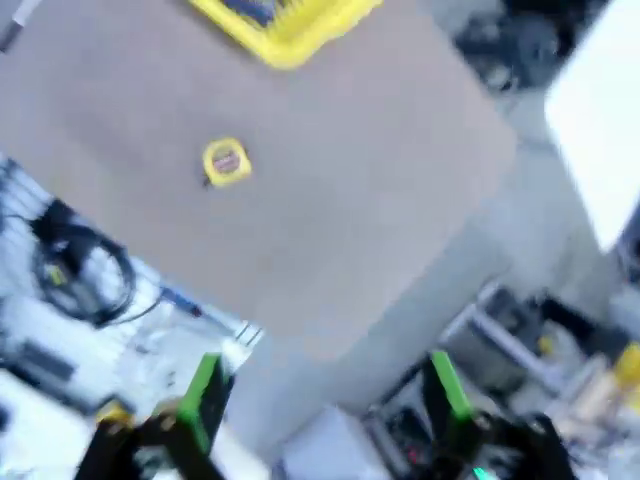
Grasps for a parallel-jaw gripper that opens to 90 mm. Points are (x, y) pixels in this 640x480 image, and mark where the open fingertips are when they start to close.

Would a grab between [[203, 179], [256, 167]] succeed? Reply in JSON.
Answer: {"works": true}

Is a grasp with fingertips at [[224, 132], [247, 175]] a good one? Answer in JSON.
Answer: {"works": true}

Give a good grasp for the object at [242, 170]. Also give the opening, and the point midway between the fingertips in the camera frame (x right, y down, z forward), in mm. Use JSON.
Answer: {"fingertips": [[200, 172], [251, 146]], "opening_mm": 81, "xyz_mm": [-133, -129, 493]}

